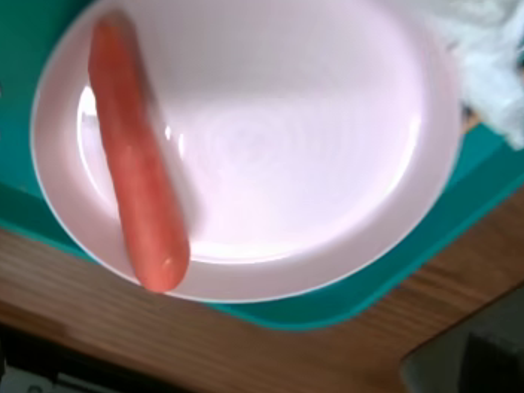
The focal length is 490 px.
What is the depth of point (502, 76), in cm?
20.2
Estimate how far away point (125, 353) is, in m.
0.336
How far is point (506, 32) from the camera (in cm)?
19.0
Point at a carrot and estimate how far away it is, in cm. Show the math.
Pixel: (149, 210)
Endpoints: (107, 160), (157, 148)
Apparent size = √((157 − 107)² + (160 − 148)²) = 51 px
Actual size ≈ 2.2 cm
Depth = focal length × actual size ÷ apparent size = 490 × 2.2 ÷ 51 = 21.1 cm
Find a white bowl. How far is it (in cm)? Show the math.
Pixel: (305, 93)
Endpoints: (32, 137), (459, 120)
Apparent size = √((459 − 32)² + (137 − 120)²) = 427 px
Actual size ≈ 18.1 cm
Depth = focal length × actual size ÷ apparent size = 490 × 18.1 ÷ 427 = 20.8 cm
